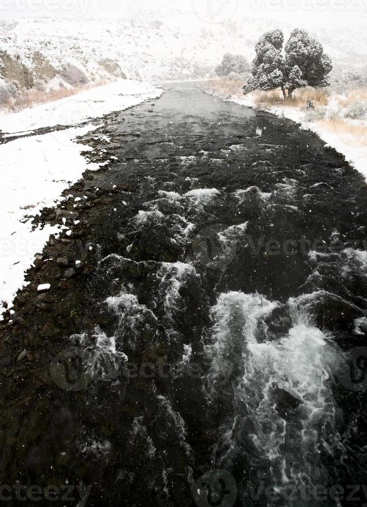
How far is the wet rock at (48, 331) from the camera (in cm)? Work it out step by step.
Edges: (47, 321), (47, 338)
Physical span ≈ 35.7 cm
Apparent span = 338 − 321 = 17 px
Focal length ≈ 240 px
Distance = focal length × physical span / apparent span = 240 × 35.7 / 17 = 504.0 cm
